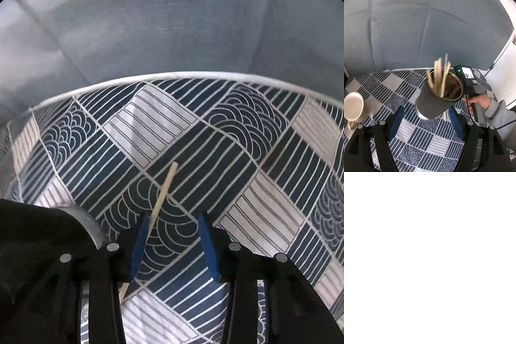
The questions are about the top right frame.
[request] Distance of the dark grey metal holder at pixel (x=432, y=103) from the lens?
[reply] 19.6 centimetres
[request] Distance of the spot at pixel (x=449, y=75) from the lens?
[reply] 23.8 centimetres
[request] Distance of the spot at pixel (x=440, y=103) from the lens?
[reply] 18.7 centimetres
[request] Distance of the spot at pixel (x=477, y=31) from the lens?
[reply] 30.5 centimetres
